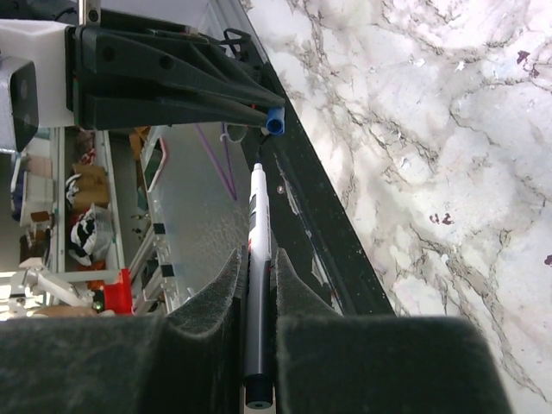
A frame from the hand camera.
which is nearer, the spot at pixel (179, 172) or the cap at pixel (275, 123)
The cap at pixel (275, 123)

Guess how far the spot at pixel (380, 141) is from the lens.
Roughly 35 cm

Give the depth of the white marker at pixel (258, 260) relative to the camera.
Roughly 13 cm

